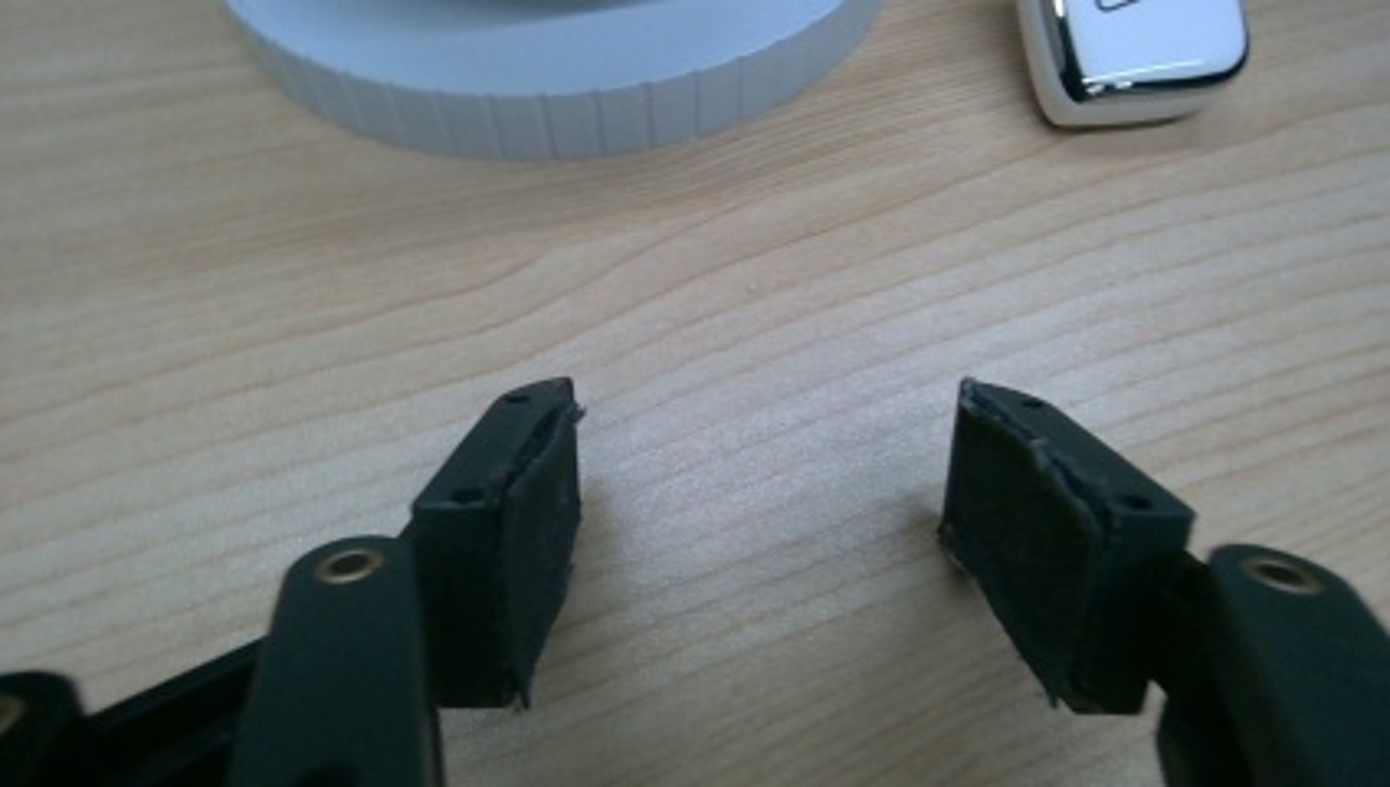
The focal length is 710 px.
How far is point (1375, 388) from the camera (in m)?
0.119
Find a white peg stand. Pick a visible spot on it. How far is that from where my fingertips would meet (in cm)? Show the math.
Where the fingertips would meet: at (756, 441), depth ≈ 11.4 cm
White peg stand: at (460, 77), depth ≈ 13.9 cm
Ahead = object depth − fingertip depth = 13.9 − 11.4 = 2.5 cm
Right of the fingertips ≈ -5.6 cm
Down from the fingertips ≈ -7.0 cm
Straight-line distance = √(ahead² + right² + down²) = √(2.5² + (-5.6)² + (-7.0)²) = 9.3 cm
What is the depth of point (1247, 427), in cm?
11.5
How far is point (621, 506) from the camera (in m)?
0.109
